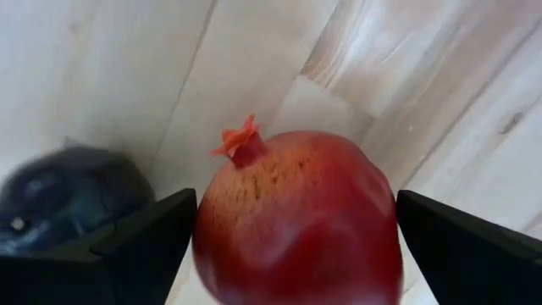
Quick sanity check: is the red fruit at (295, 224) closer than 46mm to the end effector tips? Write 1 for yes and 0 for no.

1

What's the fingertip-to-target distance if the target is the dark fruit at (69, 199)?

Approx. 8.6cm.

